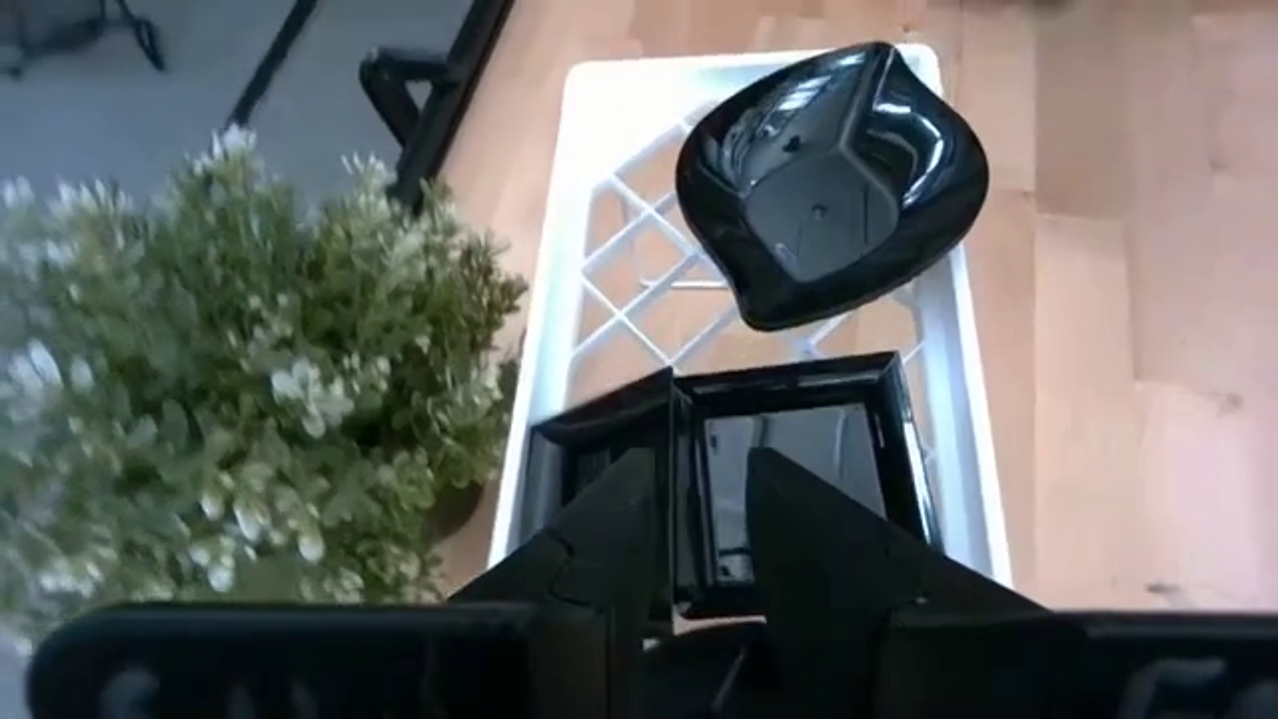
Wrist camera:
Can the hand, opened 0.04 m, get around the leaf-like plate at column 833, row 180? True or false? False.
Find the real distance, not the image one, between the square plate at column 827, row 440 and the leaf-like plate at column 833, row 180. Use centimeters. 7.7 cm.
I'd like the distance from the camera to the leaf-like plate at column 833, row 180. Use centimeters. 18.9 cm.
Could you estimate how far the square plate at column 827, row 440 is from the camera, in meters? 0.169 m.
